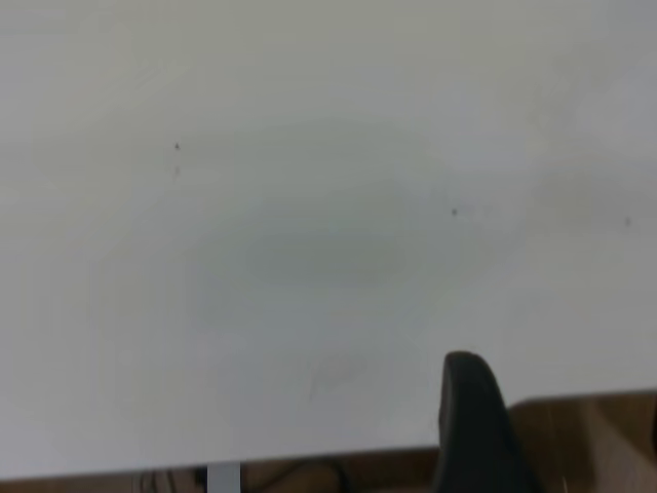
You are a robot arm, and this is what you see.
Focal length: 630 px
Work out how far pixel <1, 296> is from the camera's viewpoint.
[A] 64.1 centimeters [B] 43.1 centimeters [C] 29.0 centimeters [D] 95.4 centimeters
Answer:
[B]
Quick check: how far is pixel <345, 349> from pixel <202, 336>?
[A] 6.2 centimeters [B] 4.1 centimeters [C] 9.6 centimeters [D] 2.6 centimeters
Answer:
[C]
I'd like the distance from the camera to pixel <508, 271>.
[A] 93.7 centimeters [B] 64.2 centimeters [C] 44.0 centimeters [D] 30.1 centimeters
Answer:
[C]
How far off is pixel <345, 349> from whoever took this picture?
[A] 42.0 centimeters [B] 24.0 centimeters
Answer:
[A]
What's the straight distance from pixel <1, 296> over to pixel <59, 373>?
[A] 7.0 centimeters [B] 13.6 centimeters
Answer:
[A]
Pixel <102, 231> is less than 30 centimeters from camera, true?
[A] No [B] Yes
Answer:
[A]
